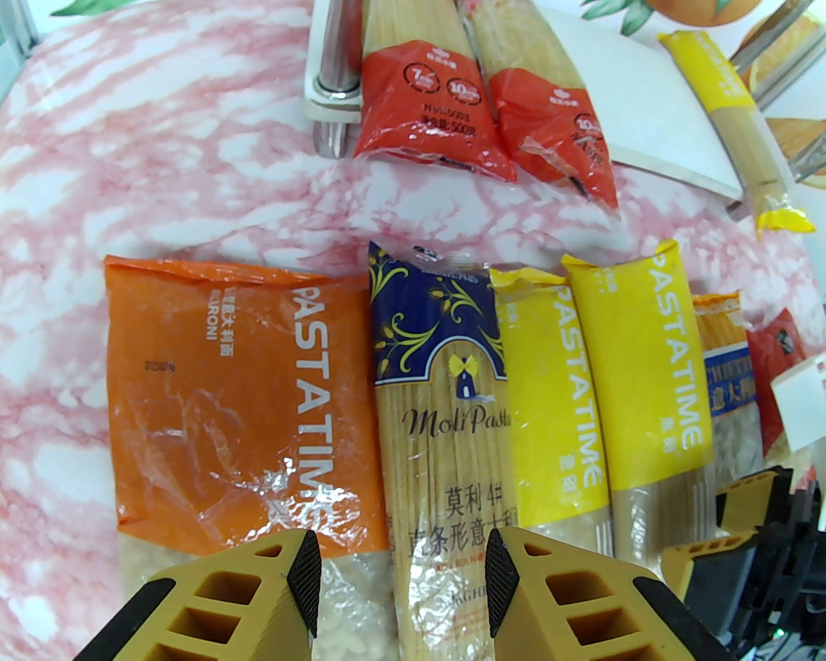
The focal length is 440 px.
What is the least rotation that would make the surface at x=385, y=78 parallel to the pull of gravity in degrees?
Approx. 55 degrees.
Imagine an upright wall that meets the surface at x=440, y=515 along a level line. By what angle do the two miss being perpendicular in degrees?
Approx. 2 degrees.
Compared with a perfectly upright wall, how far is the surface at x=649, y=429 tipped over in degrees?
Approx. 60 degrees.
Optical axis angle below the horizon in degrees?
Approx. 69 degrees.
